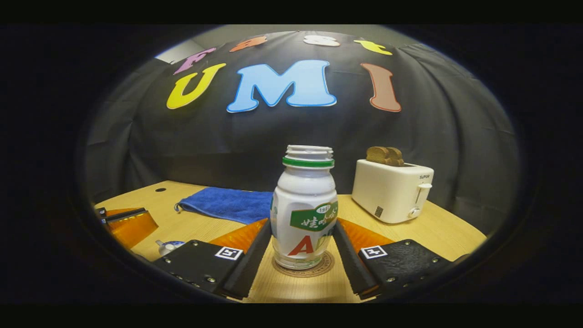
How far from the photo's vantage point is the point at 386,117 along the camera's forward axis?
0.349m

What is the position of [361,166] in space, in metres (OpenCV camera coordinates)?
(0.197, -0.028, 0.351)

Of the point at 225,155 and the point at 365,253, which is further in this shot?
the point at 225,155

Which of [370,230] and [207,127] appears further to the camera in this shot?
[207,127]

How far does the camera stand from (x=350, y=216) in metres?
0.324

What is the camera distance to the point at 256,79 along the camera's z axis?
351 mm

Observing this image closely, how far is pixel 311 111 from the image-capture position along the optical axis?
1.248 ft

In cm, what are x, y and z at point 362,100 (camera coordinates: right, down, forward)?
(23.7, -28.2, 34.6)

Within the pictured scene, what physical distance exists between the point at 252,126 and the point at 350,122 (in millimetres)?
319

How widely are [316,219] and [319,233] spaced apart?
0.78 inches

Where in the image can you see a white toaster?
(391, 191)

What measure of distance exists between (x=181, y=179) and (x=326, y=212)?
706 millimetres

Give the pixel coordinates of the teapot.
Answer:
[167,246]

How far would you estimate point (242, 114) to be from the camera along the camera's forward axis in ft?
1.306

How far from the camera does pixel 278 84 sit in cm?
35.6

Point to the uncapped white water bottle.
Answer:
(304, 214)

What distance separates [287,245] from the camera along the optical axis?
0.115 metres

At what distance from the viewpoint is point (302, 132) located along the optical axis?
40.4cm

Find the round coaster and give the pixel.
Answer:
(324,265)

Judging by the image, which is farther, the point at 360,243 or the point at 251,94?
the point at 251,94

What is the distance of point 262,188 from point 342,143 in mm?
318
